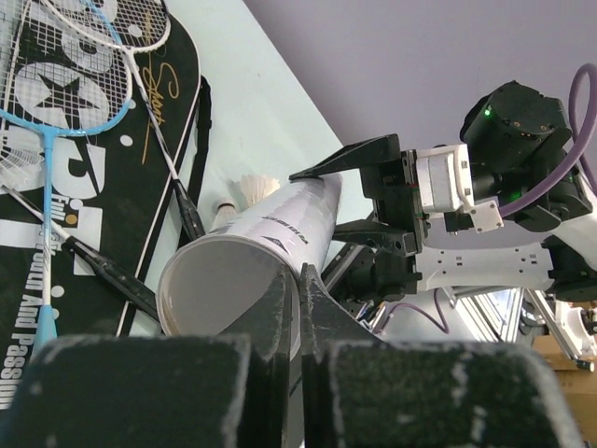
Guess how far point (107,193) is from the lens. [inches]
18.0 in
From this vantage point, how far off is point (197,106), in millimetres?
590 mm
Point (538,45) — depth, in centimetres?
62.1 cm
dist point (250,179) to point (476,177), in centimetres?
34.5 cm
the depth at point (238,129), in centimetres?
65.1 cm
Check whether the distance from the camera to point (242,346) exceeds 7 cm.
No
